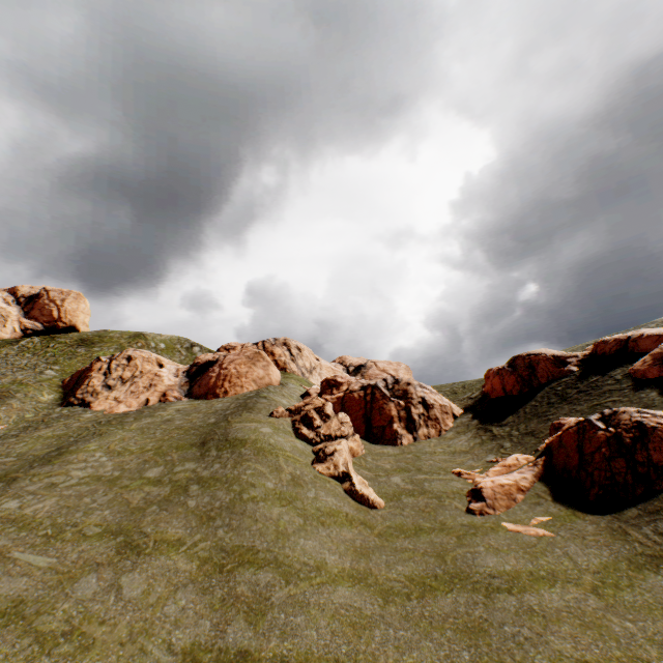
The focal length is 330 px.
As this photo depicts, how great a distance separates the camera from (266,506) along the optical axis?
1421 cm

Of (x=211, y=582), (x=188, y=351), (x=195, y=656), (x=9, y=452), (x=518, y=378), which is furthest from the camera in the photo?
(x=188, y=351)

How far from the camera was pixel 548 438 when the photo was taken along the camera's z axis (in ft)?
58.5

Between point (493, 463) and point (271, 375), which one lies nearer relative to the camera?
point (493, 463)

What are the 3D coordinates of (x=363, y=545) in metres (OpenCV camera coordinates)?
(1.22, 8.23, 12.75)

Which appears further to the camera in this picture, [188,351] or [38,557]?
[188,351]

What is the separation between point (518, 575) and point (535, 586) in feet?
1.89

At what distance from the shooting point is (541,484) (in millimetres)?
15711

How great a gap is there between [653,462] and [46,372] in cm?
5576

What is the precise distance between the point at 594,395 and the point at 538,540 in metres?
12.7

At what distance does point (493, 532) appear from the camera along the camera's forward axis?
13.0 metres

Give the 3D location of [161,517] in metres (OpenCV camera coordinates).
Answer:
(-6.84, 7.46, 13.30)

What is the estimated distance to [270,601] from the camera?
9.86m

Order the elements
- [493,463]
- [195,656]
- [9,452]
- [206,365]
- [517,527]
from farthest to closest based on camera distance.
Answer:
1. [206,365]
2. [9,452]
3. [493,463]
4. [517,527]
5. [195,656]

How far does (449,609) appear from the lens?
955cm

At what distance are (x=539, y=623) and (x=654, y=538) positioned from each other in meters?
5.70

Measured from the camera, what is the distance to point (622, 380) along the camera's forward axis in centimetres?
2023

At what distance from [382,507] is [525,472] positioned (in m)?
7.43

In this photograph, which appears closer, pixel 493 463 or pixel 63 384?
pixel 493 463

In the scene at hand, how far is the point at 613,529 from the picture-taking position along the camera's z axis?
465 inches

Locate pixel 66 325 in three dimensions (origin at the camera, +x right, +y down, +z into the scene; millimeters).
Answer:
(-47307, -1018, 59250)

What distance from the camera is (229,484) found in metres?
15.2

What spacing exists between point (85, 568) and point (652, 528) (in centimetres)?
1894
